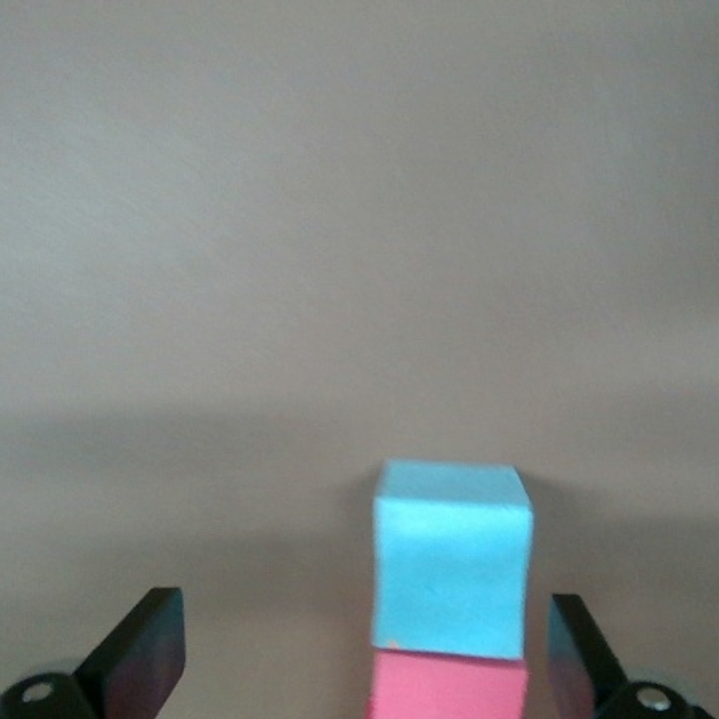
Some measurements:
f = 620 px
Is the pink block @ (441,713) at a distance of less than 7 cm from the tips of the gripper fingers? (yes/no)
no
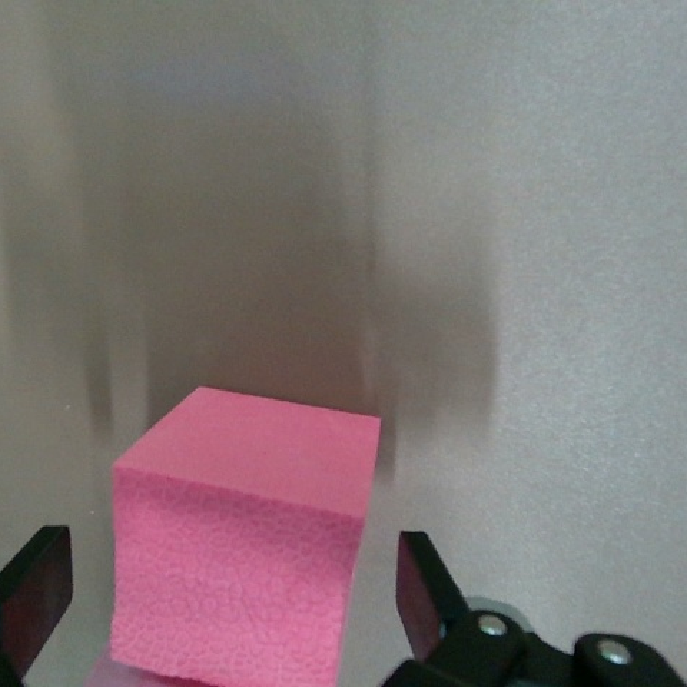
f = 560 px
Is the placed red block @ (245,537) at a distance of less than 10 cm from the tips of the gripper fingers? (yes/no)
yes
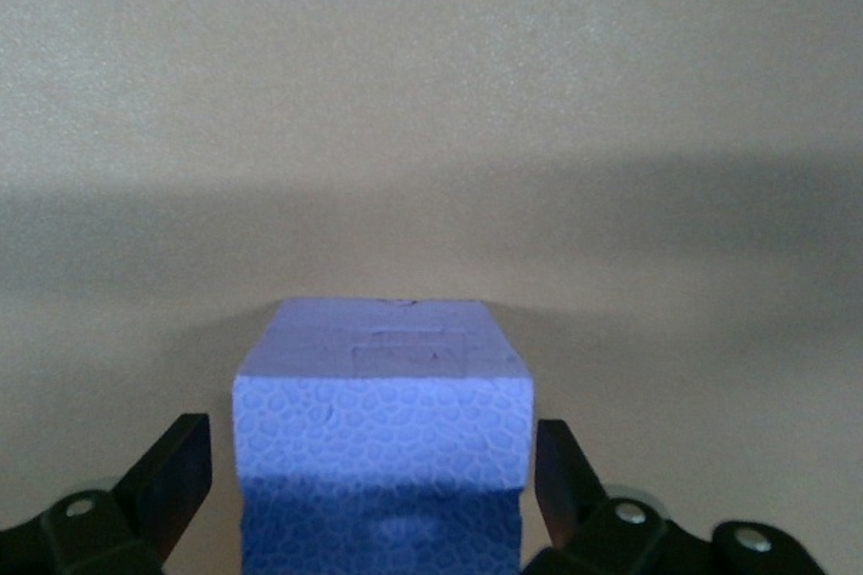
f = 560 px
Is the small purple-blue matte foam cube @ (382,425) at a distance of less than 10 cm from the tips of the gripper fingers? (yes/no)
yes
